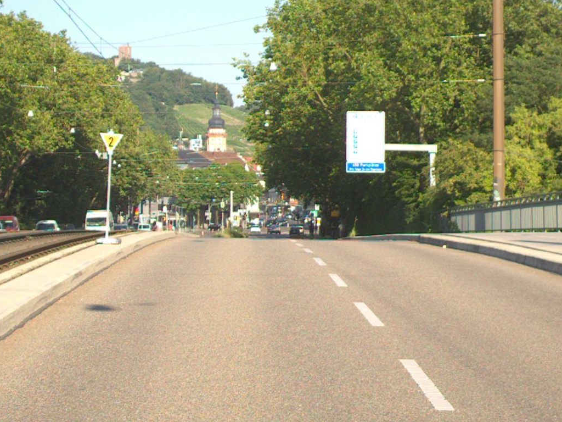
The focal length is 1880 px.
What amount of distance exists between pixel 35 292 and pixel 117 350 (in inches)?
151

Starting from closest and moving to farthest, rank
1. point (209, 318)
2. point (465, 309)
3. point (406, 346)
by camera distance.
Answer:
1. point (406, 346)
2. point (209, 318)
3. point (465, 309)

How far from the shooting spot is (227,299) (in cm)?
2007

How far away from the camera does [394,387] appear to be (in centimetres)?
1250

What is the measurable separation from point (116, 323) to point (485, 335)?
3.33 meters

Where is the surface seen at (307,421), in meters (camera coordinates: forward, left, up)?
(10.94, -0.15, -1.21)

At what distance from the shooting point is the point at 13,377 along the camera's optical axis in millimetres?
12821

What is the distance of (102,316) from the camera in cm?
1765

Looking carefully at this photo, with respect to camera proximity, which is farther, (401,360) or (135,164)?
(135,164)

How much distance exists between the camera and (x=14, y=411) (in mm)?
11130

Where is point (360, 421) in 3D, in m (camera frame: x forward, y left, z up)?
(10.93, -0.46, -1.21)

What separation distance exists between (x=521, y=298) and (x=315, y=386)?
349 inches

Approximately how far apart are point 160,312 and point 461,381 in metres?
5.96

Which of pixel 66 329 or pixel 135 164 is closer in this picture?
pixel 66 329

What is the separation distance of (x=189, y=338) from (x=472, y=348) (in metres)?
2.37

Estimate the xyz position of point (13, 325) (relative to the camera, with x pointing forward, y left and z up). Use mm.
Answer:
(15422, 2196, -925)

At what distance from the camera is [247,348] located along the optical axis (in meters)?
14.9

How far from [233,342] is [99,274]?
8.46m

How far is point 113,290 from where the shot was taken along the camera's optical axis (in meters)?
21.1

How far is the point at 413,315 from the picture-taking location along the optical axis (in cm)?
1830

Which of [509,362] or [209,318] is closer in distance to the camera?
[509,362]

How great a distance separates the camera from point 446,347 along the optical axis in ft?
49.8

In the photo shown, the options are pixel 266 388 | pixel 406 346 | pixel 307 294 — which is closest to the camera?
pixel 266 388
